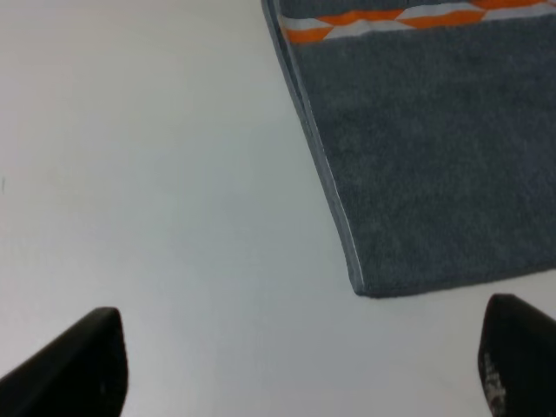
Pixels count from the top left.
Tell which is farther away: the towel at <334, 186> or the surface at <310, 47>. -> the surface at <310, 47>
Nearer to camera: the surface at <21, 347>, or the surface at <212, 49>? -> the surface at <21, 347>
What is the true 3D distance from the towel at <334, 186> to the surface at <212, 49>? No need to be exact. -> roughly 7 inches
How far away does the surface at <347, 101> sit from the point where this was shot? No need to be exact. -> roughly 16 inches
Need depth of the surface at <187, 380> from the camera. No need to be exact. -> roughly 13 inches
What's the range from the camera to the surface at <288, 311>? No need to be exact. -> roughly 14 inches
